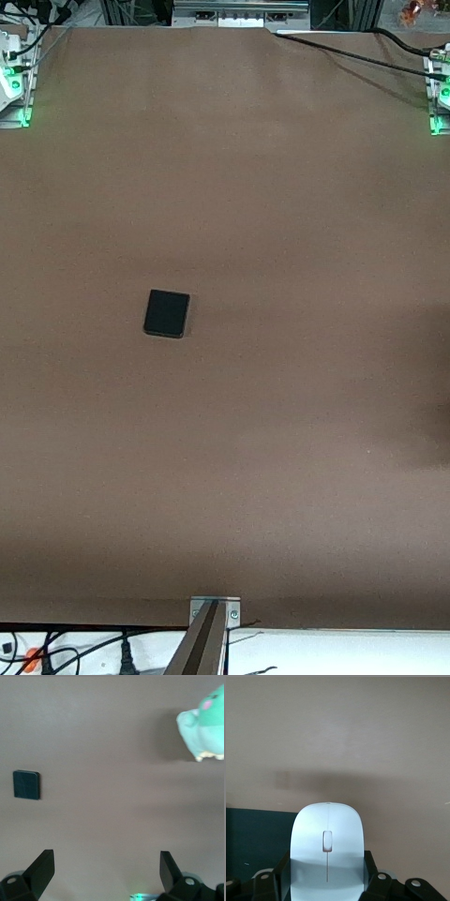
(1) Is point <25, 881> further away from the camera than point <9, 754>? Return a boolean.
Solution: false
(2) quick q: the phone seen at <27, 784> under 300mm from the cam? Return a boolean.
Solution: false
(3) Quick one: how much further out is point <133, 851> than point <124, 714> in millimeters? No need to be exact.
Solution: 110
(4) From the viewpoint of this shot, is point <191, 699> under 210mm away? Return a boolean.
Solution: false
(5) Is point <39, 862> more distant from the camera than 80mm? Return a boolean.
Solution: true
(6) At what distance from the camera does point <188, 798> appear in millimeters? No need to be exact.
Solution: 521
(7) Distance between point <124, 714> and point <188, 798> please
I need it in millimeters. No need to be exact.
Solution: 300
